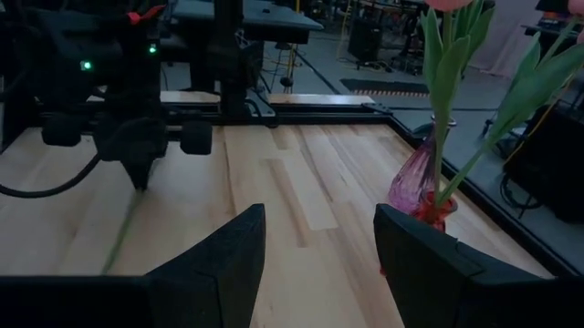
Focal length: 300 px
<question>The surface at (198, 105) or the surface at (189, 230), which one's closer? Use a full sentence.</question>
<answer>Out of the surface at (189, 230) and the surface at (198, 105), closest to the camera is the surface at (189, 230).</answer>
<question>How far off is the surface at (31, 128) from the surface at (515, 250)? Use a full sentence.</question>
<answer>A straight line from the surface at (515, 250) to the surface at (31, 128) would be 78 centimeters long.</answer>
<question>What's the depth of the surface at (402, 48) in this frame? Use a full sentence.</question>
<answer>The surface at (402, 48) appears at a camera distance of 459 centimeters.</answer>
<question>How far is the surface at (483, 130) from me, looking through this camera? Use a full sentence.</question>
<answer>Judging by eye, the surface at (483, 130) is 288 centimeters from the camera.</answer>
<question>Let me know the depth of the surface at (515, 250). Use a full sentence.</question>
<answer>The range from the camera to the surface at (515, 250) is 41 centimeters.</answer>
